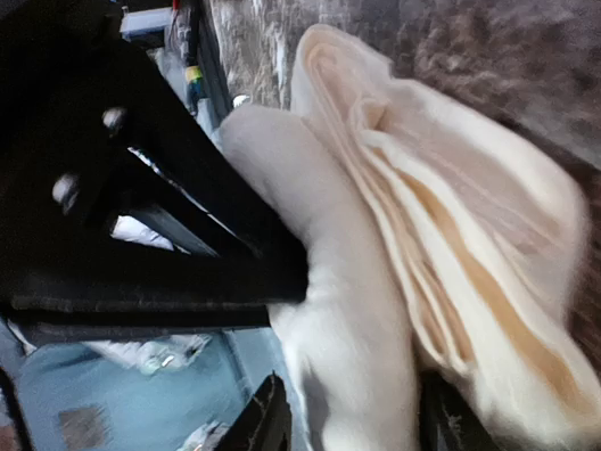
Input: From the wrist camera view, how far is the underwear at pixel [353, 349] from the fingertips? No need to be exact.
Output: About 25 millimeters
